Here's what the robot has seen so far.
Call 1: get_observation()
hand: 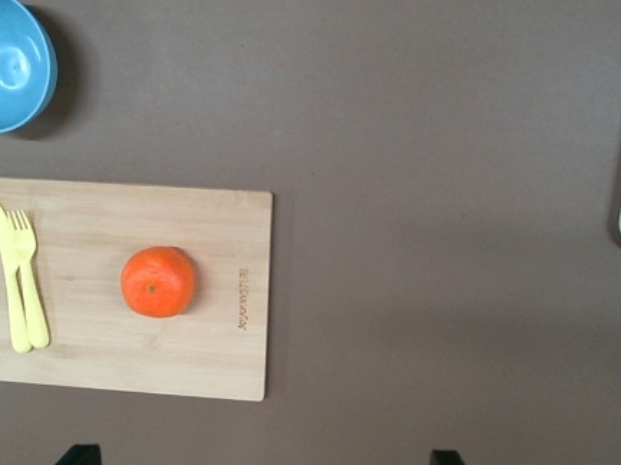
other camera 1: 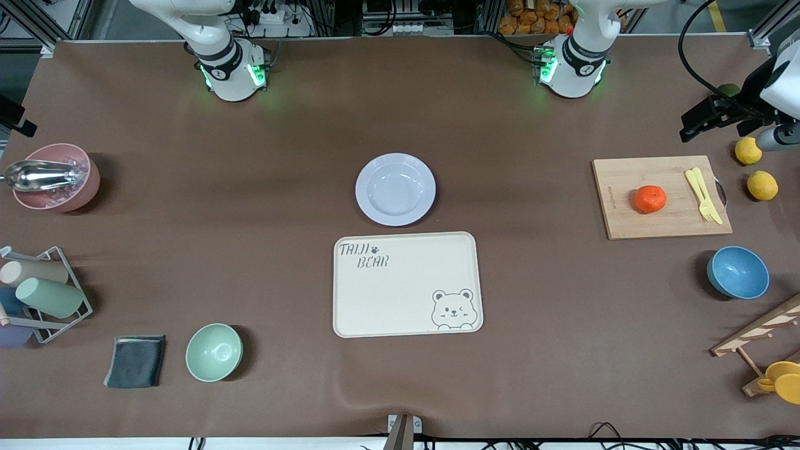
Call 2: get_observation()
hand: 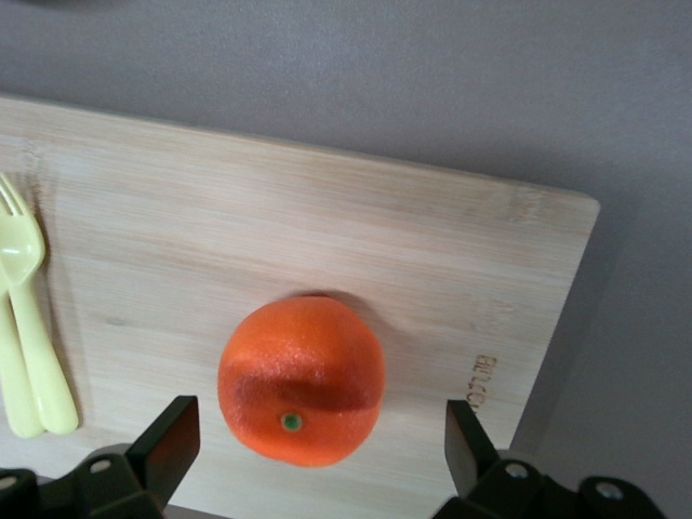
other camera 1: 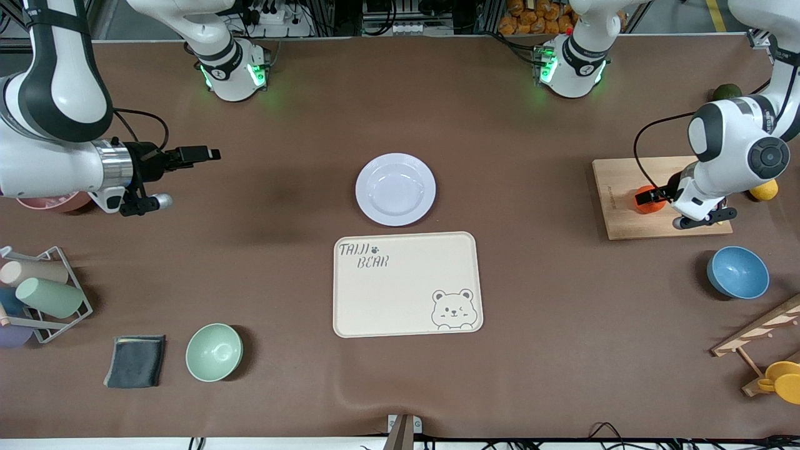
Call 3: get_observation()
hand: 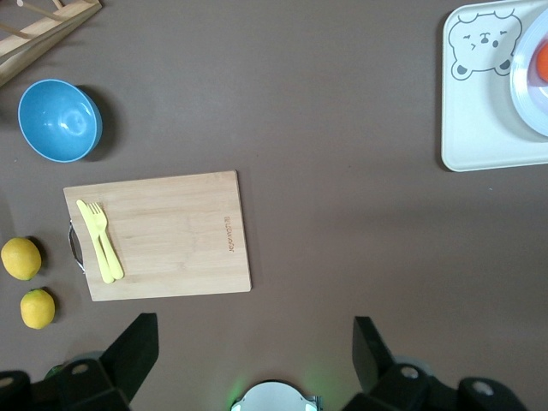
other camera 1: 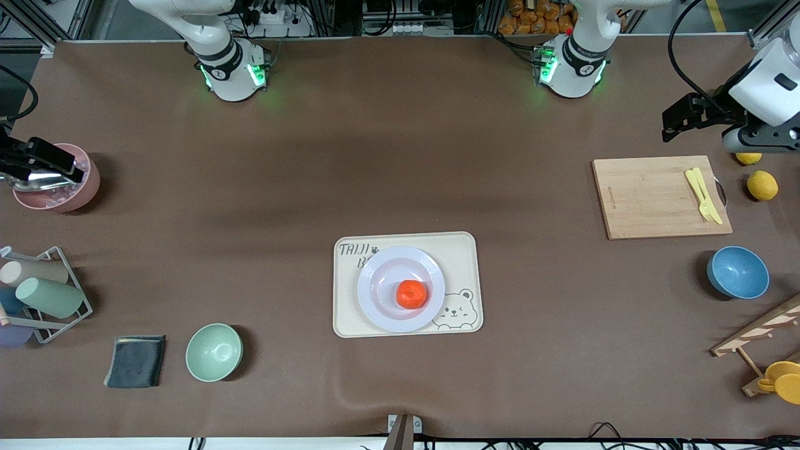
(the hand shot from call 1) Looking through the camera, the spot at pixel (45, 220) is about 60 centimetres away.
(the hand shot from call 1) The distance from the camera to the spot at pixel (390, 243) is 60 centimetres.
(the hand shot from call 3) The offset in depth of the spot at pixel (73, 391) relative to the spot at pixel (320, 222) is -53 centimetres.
